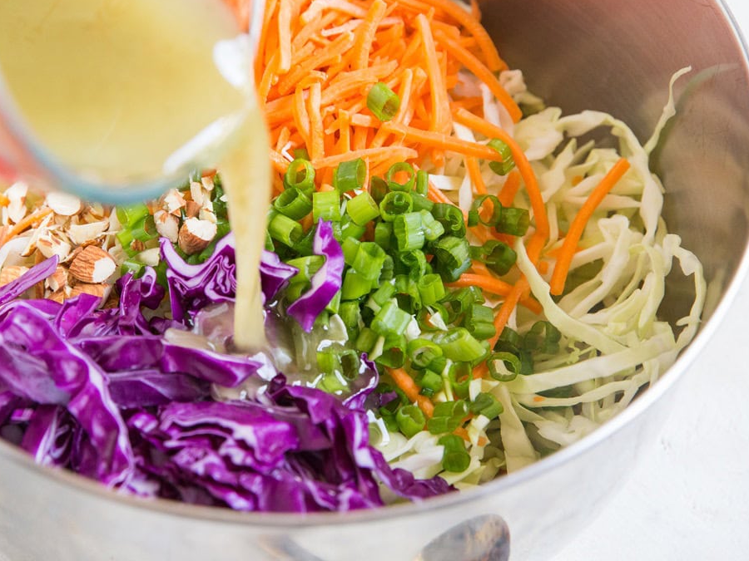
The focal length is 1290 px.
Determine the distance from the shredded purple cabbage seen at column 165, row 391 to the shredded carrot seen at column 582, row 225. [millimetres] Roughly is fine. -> 148 mm
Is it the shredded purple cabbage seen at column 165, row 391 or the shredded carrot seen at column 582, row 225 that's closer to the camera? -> The shredded purple cabbage
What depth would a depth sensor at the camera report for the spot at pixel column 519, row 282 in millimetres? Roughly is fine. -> 402 mm
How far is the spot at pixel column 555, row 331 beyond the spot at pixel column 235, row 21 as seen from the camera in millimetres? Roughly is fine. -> 54 mm
